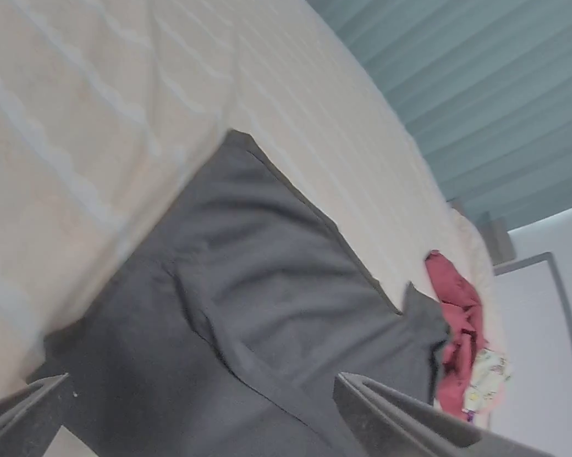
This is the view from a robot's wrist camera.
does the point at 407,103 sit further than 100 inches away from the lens nope
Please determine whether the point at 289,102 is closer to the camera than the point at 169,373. nope
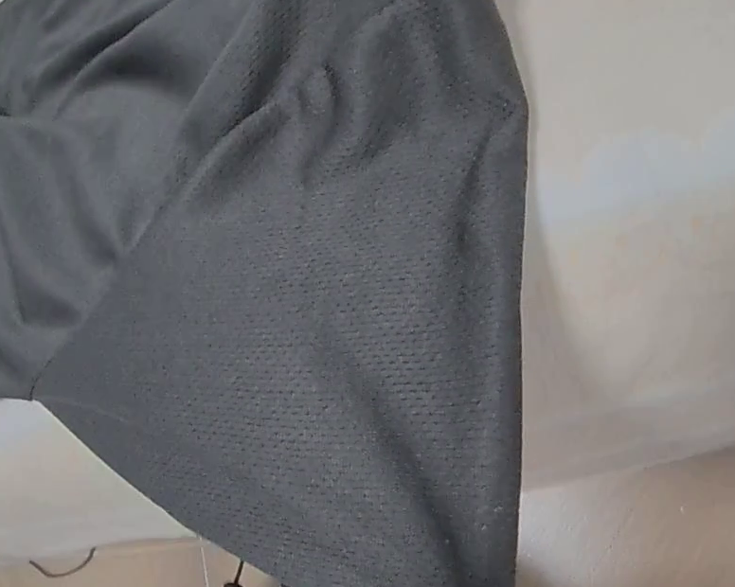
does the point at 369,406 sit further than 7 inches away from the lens nope
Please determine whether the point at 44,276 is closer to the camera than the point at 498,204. nope
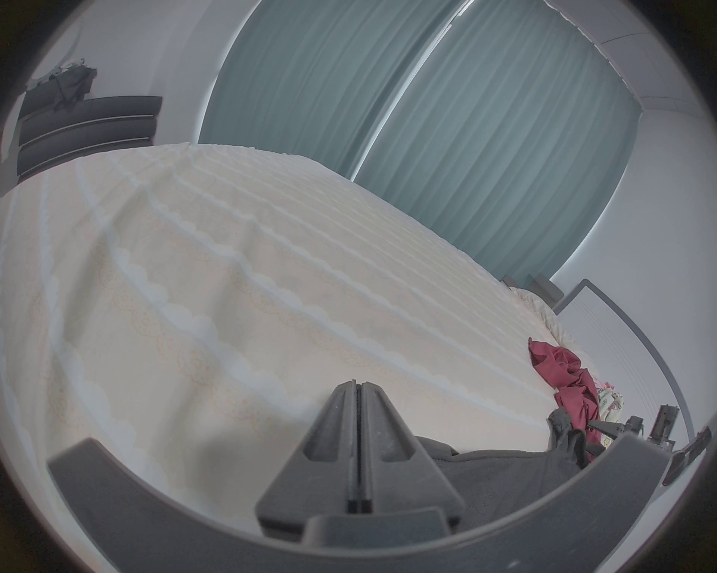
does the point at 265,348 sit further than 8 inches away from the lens nope
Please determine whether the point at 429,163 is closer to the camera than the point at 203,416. nope
